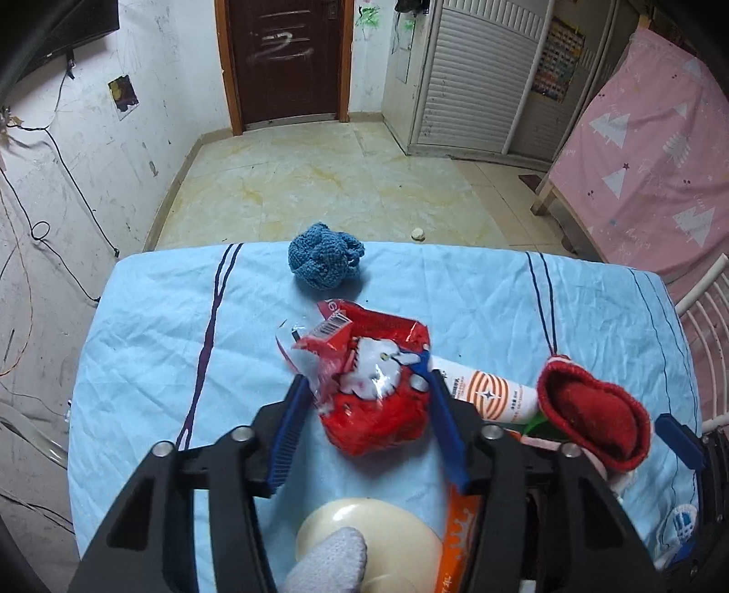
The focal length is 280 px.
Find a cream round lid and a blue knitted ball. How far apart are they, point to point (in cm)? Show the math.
Cream round lid: at (398, 538), depth ≈ 8.4 cm
Blue knitted ball: at (326, 260), depth ≈ 13.9 cm
Difference in the image plane ≈ 12.0 cm
Depth difference = 13.9 - 8.4 = 5.5 cm
Total distance = √(difference in the image plane² + depth difference²) = √(12.0² + 5.5²) = 13.2 cm
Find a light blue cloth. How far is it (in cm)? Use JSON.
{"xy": [160, 342], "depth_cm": 12.9}
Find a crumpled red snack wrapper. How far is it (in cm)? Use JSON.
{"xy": [374, 392], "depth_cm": 10.4}
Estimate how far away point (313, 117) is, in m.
1.774
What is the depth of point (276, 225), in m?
1.221
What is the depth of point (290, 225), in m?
1.220
